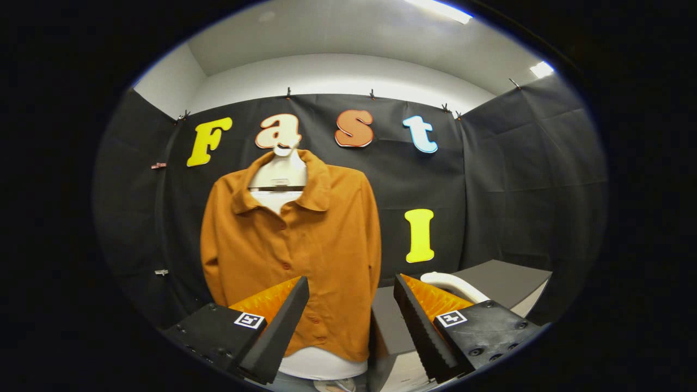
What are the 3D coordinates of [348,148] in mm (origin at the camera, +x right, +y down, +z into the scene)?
(-21, -311, 840)

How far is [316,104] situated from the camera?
81.7cm

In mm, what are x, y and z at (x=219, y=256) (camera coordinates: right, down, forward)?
(-299, 138, 303)

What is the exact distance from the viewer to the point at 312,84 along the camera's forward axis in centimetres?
88.8

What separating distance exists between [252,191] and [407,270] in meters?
0.820

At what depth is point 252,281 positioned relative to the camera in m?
0.304

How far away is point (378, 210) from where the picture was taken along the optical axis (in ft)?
2.758

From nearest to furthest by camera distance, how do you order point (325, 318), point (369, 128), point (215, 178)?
point (325, 318), point (215, 178), point (369, 128)

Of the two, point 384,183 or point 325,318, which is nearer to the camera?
point 325,318

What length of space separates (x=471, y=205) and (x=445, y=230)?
262 mm

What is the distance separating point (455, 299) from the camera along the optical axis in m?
0.084

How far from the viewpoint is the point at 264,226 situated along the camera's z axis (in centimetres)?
33.6

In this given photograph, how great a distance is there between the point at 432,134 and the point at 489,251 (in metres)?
0.892

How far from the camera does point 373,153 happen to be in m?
0.861

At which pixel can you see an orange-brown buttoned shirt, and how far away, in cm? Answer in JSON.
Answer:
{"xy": [294, 245], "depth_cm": 33.7}

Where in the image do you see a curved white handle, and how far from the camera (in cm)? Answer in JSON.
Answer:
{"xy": [452, 285], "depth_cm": 33.9}

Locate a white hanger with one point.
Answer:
(279, 173)

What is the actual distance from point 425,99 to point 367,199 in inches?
46.71

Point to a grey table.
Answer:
[506, 283]

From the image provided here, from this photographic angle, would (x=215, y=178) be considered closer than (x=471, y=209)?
Yes

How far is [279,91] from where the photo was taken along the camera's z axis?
0.844m
